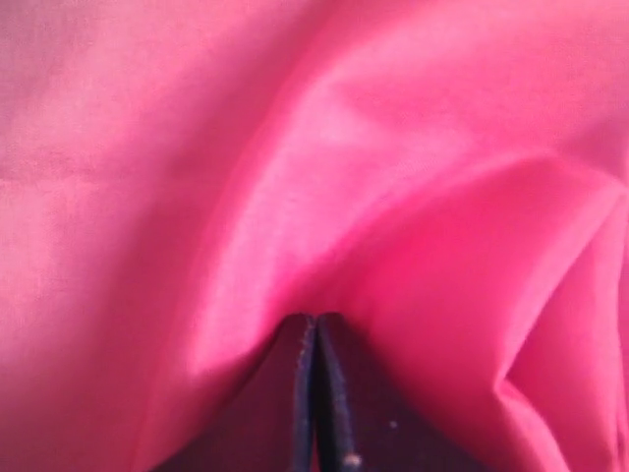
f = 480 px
Is the spot at (124, 225) or the spot at (260, 432) the nearer one? The spot at (260, 432).
Which lies at a shorter distance from the camera: the spot at (358, 400) or the spot at (99, 79)? The spot at (358, 400).
What depth does the camera see the spot at (166, 221) at? I need it in m. 0.112 meters.
What's the camera's distance to the spot at (417, 225)? I need it in m. 0.114 meters.
Depth of the spot at (123, 256) from the viewer? I need it in m. 0.111 meters.
